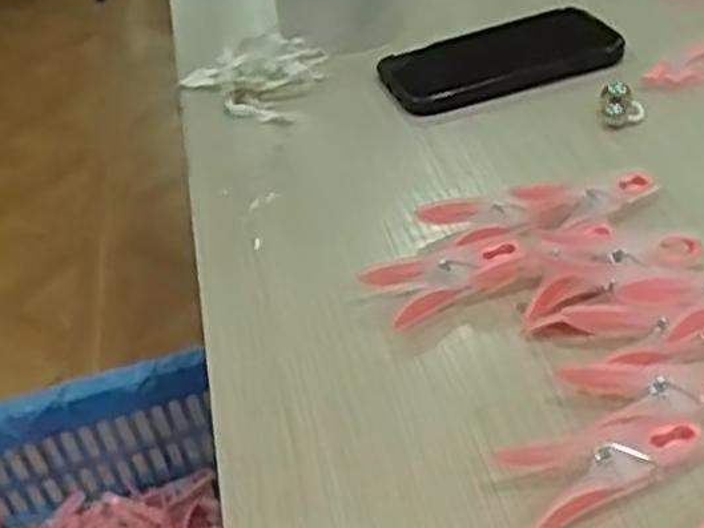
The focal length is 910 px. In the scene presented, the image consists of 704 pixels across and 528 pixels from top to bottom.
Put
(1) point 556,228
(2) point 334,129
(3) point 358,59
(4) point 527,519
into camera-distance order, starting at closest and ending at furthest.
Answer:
(4) point 527,519
(1) point 556,228
(2) point 334,129
(3) point 358,59

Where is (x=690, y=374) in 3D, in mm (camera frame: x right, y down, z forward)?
(129, 42, 337)

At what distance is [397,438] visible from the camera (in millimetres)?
353

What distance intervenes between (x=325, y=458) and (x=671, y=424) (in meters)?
0.132

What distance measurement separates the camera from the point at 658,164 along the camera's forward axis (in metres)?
0.490

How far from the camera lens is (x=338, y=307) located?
16.25 inches

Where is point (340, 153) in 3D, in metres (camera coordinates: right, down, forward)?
(-0.006, -0.064, 0.529)

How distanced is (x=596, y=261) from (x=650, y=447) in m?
0.098

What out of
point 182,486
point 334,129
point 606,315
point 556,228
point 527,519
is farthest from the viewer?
point 182,486

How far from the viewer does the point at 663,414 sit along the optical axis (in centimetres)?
32.5

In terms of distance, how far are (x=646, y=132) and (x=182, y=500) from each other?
0.614 m

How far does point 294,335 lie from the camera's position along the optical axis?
0.409 metres

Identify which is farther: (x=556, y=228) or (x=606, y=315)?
(x=556, y=228)

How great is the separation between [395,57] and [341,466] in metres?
0.323

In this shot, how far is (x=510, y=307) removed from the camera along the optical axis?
39.7 cm

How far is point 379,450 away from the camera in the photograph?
1.154 ft

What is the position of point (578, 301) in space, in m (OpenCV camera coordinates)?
(0.096, 0.016, 0.378)

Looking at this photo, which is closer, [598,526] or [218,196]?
[598,526]

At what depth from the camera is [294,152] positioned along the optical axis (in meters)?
0.535

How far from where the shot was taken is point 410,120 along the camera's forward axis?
21.58 inches

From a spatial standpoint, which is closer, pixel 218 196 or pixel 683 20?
pixel 218 196

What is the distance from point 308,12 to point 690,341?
355 millimetres
